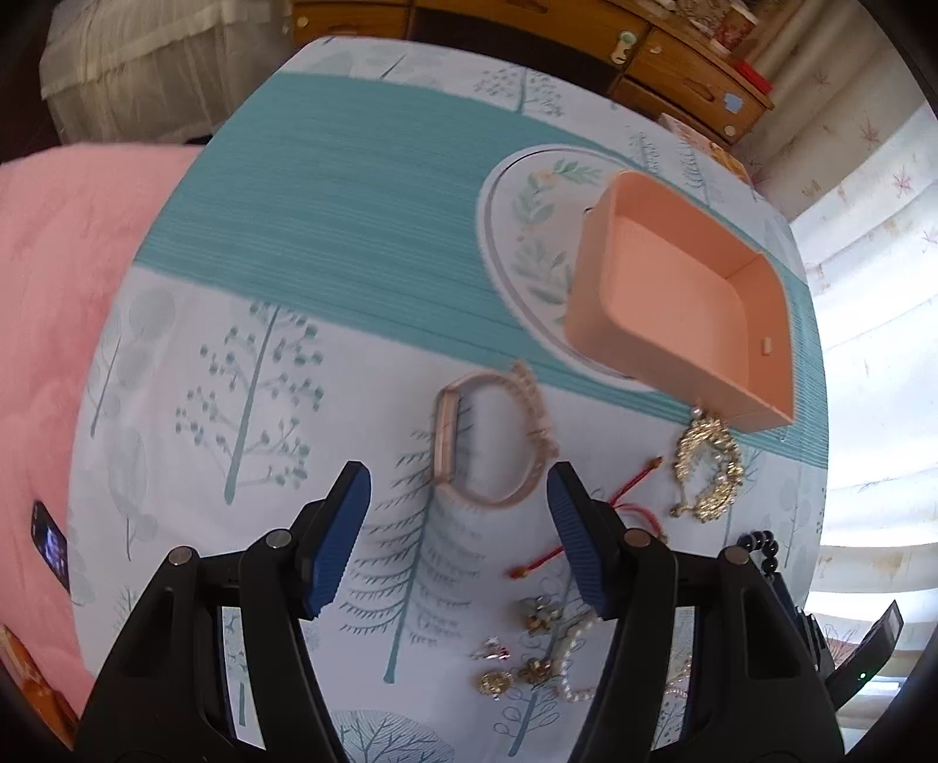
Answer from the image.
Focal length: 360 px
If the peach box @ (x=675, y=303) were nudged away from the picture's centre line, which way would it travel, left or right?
Right
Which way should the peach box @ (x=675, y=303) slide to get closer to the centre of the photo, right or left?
Left
